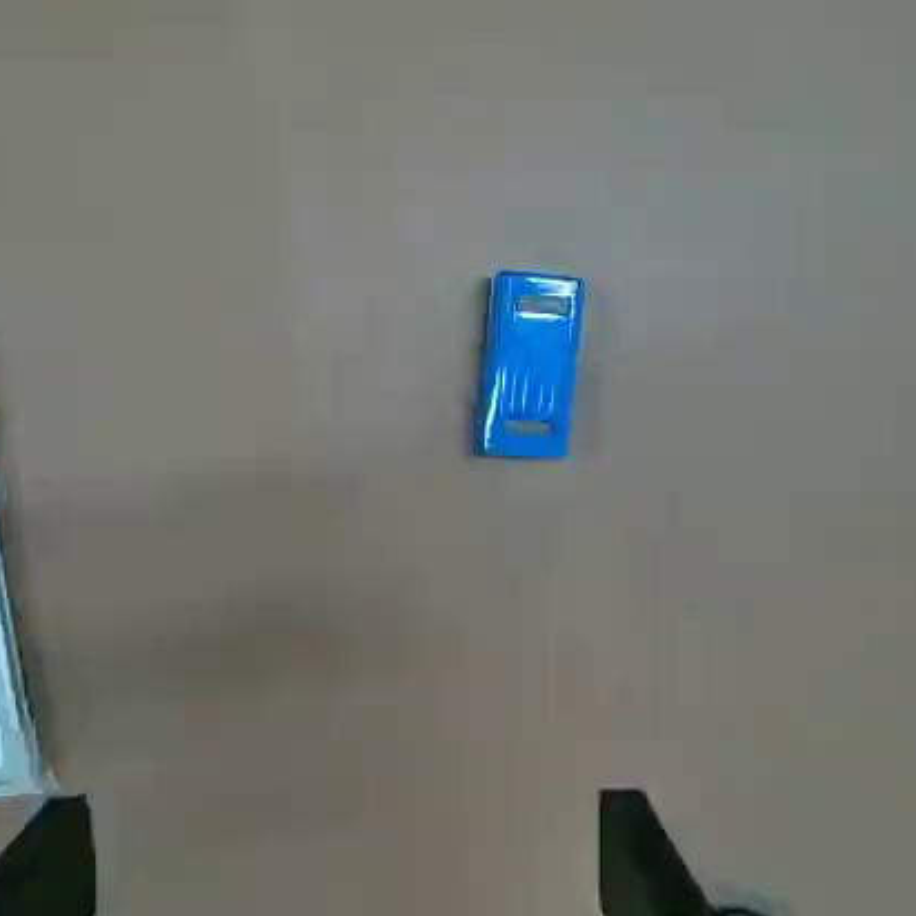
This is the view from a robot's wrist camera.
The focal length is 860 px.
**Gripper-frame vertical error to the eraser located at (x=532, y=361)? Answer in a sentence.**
The gripper's vertical error to the eraser located at (x=532, y=361), expressed in its own frame, is 0.092 m up.

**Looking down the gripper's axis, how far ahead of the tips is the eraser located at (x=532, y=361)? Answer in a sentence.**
Moving straight along its axis, the tool tip reaches the level of the eraser located at (x=532, y=361) after 0.367 m.

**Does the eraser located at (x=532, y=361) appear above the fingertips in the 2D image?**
Yes.

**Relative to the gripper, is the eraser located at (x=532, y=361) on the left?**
no

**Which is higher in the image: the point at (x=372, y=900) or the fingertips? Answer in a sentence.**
The fingertips are higher in the image.

